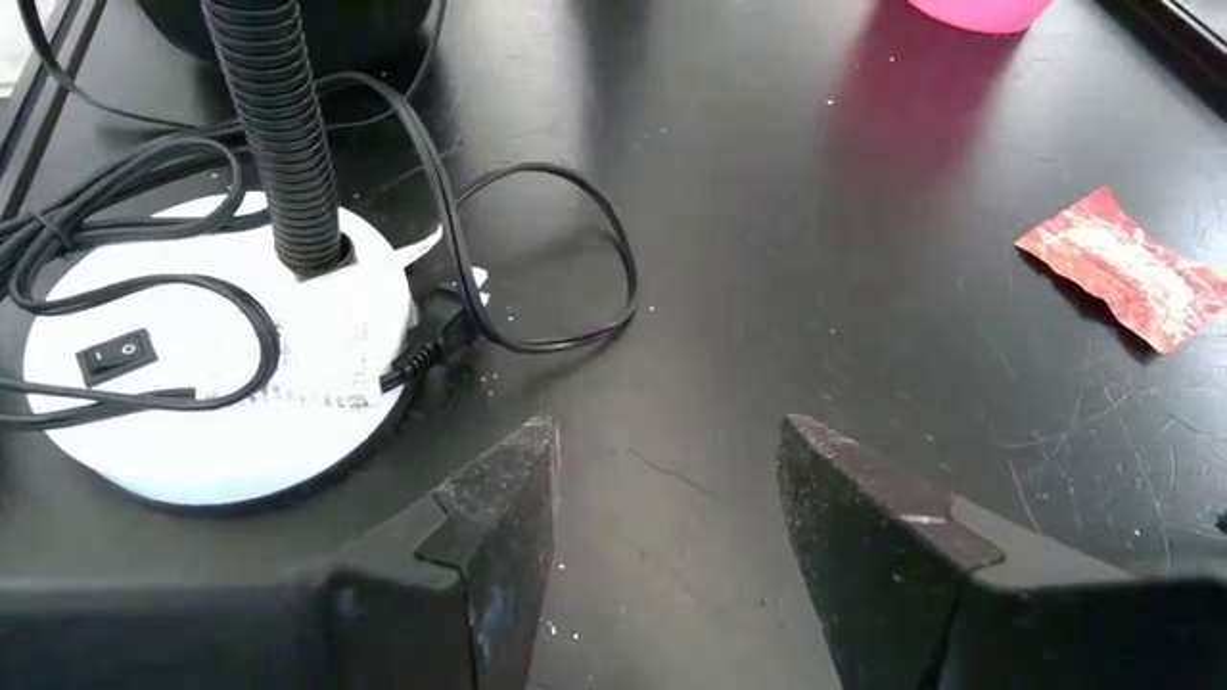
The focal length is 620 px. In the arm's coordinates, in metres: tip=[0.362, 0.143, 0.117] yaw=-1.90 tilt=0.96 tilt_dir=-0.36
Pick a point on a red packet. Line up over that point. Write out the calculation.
Red packet: at (1160, 290)
Spot straight below the gripper: (625, 596)
Gap right in the picture ≈ 0.274 m
Gap up in the picture ≈ 0.153 m
Picture right, in the arm's axes = (cos(yaw), sin(yaw)) = (cos(-1.90), sin(-1.90)) = (-0.323, -0.946)
Picture up, in the arm's axes = (-sin(yaw), cos(yaw)) = (0.946, -0.323)
Move = gap right × picture right + gap up × picture up = 0.274 × (-0.323, -0.946) + 0.153 × (0.946, -0.323) = (0.056, -0.309) m
New position = tip + move = (0.362, 0.143) + (0.056, -0.309) = (0.418, -0.166) m
Distance to move = √(0.056² + (-0.309)²) = 0.314 m
Lined up already (within 0.02 m)? 0.314 ≥ 0.02, so no
